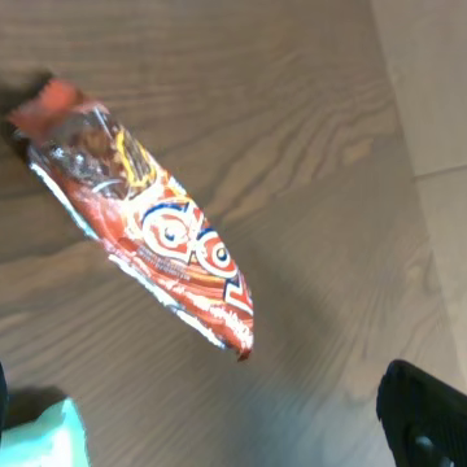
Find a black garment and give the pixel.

Black garment not found.

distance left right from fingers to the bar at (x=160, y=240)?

Left by 1.3 centimetres.

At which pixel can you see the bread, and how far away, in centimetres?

Bread not found.

